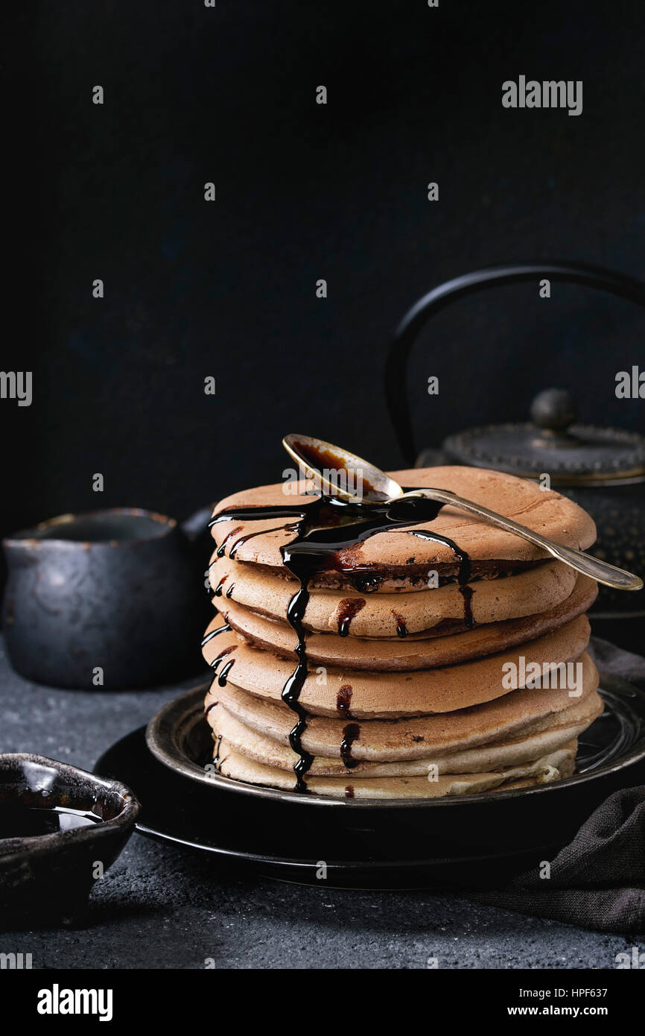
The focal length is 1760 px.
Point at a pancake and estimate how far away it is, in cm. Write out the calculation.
Position in the image: (415, 769)
Edge pixels: (220, 753), (602, 709)
Size in the image = √((602 - 220)² + (753 - 709)²) = 385 px
Real size ≈ 13.1 cm
Distance = focal length × real size / size in the image = 1760 × 13.1 / 385 = 59.9 cm
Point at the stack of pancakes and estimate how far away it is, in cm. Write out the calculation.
Position in the image: (402, 648)
Edge pixels: (209, 663), (588, 632)
Size in the image = √((588 - 209)² + (663 - 632)²) = 380 px
Real size ≈ 12.8 cm
Distance = focal length × real size / size in the image = 1760 × 12.8 / 380 = 59.3 cm
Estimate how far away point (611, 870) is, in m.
0.582
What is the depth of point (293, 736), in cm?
59.1
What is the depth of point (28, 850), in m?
0.553
